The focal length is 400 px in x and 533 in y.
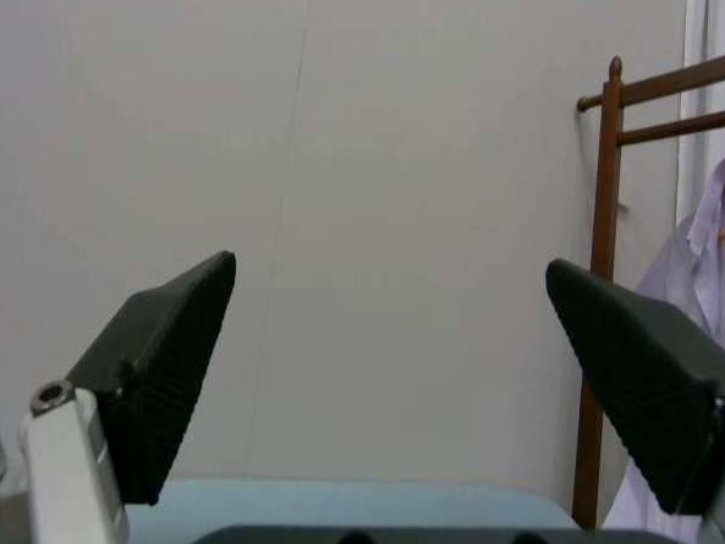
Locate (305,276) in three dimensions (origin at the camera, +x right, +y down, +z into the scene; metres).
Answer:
(-0.095, 0.006, 0.653)

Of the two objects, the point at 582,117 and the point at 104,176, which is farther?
the point at 582,117

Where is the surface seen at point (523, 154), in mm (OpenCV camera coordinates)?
(355, -194, 875)

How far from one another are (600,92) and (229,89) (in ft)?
2.91

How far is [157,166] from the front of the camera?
564 mm

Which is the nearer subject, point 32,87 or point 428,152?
point 32,87

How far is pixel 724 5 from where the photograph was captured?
1150 mm

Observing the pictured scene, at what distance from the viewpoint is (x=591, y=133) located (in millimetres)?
959

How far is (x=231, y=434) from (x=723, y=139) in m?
1.38

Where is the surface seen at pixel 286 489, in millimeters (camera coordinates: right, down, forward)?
(-116, 248, 601)

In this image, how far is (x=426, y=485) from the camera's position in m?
0.75

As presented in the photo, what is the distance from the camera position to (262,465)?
0.61 metres

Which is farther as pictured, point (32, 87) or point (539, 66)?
point (539, 66)

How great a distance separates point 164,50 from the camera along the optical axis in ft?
1.90

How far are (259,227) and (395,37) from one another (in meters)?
0.38

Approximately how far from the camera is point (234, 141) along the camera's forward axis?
0.61 metres

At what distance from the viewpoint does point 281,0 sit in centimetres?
66.0

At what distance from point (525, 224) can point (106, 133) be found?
78.5cm

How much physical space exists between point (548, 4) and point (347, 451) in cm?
85.8

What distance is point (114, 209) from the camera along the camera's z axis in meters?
0.54

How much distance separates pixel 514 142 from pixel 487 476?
0.53 m
